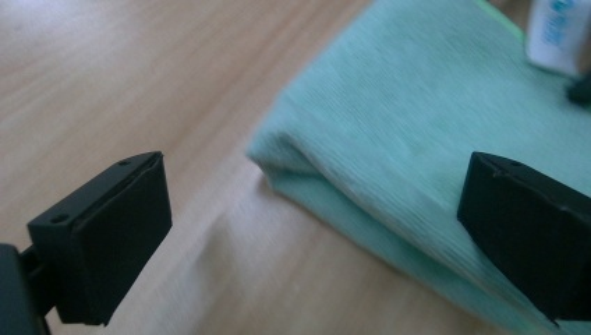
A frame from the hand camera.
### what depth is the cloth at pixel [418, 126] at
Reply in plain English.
That's 11.0cm.

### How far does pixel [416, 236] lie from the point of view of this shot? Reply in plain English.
I'd estimate 8.9cm.

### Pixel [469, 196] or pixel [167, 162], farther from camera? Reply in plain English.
The more distant is pixel [167, 162].

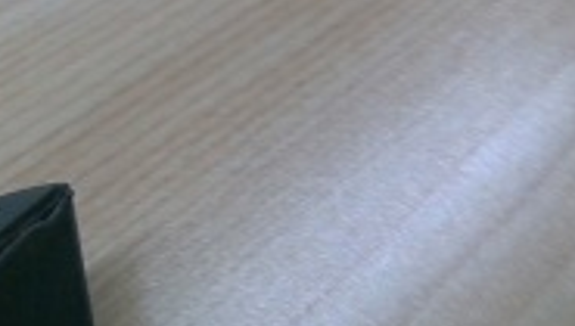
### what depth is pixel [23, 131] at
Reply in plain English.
That's 11.6cm.

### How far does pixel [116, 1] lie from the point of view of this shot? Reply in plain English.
I'd estimate 12.7cm.

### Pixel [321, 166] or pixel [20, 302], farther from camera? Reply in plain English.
The more distant is pixel [321, 166].

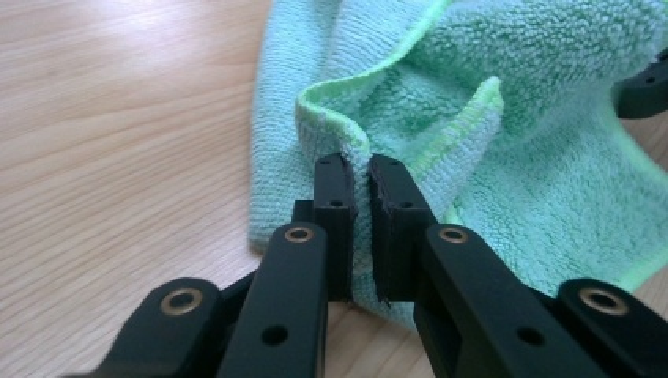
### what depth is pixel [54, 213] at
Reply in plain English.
That's 11.2cm.

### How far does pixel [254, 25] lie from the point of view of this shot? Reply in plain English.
I'd estimate 17.2cm.

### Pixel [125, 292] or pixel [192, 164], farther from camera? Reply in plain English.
The more distant is pixel [192, 164].

